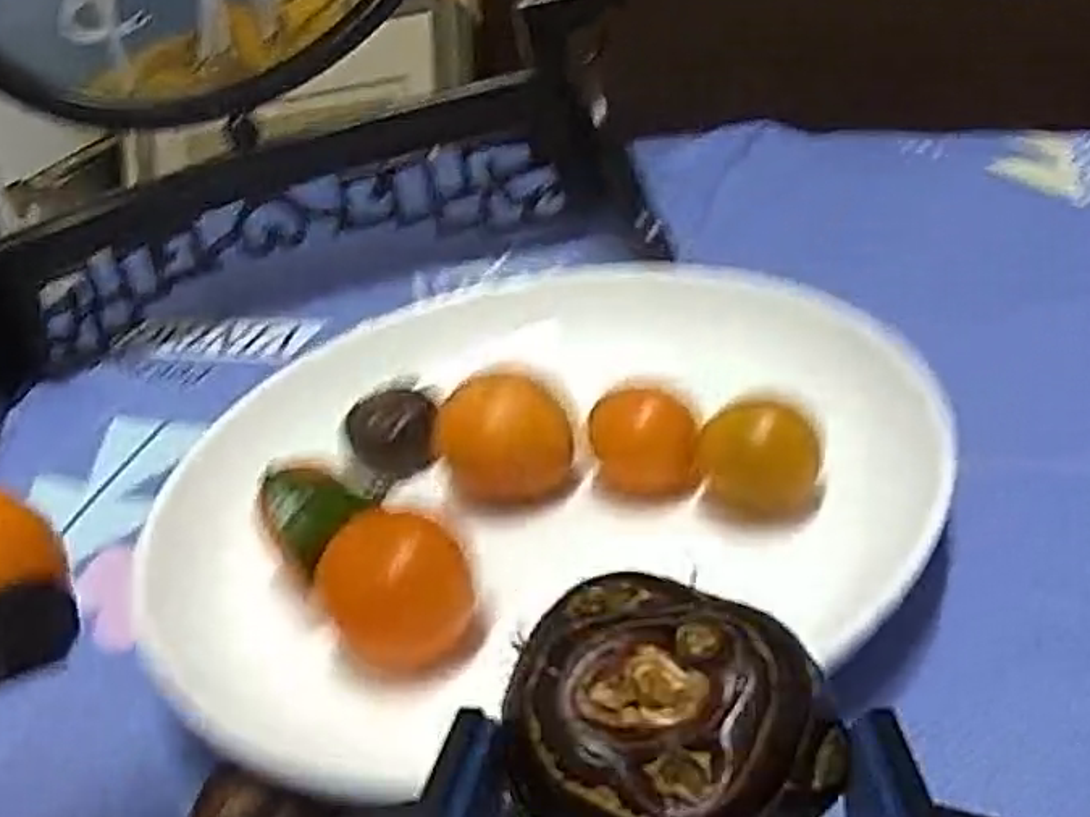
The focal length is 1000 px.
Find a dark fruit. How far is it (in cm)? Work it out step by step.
Pixel: (674, 732)
Opposite edges: (509, 687), (835, 796)
Size in pixels = sqrt((835 - 509)^2 + (796 - 687)^2) = 344 px
Physical size ≈ 4.2 cm
Distance from the camera = focal length * physical size / size in pixels = 1000 * 4.2 / 344 = 12.2 cm
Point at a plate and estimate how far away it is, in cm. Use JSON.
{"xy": [244, 659], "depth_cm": 27.0}
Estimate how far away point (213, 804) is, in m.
0.220
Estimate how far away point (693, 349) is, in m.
0.375
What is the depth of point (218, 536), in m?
0.311
